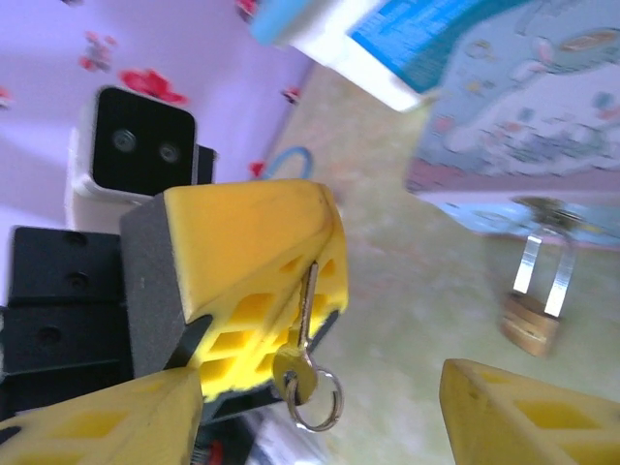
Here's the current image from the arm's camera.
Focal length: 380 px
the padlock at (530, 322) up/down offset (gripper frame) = down: 2.3 inches
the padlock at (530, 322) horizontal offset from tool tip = right: 4.6 inches
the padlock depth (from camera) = 8.1 inches
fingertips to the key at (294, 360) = 0.3 inches
